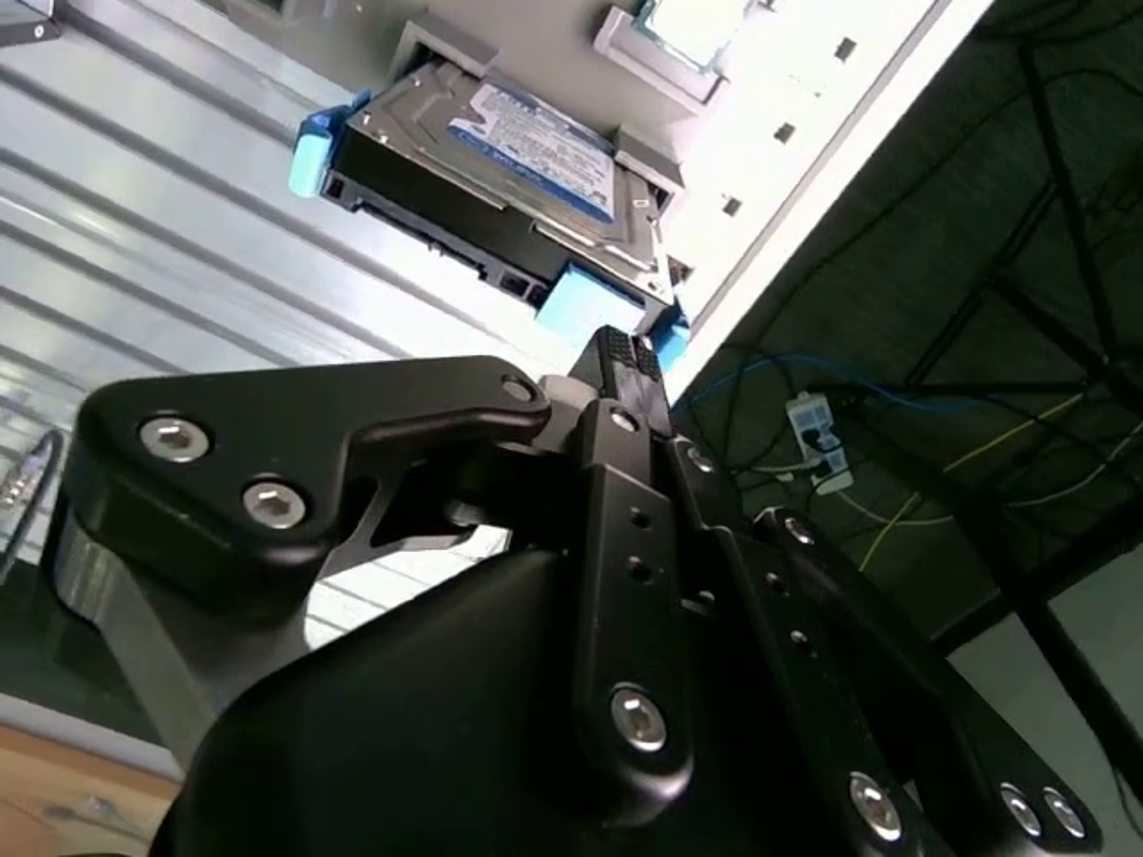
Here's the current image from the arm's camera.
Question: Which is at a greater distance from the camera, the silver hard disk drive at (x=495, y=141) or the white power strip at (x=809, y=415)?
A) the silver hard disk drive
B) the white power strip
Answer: B

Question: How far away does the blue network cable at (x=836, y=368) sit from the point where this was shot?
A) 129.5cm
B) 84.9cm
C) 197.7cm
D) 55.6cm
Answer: A

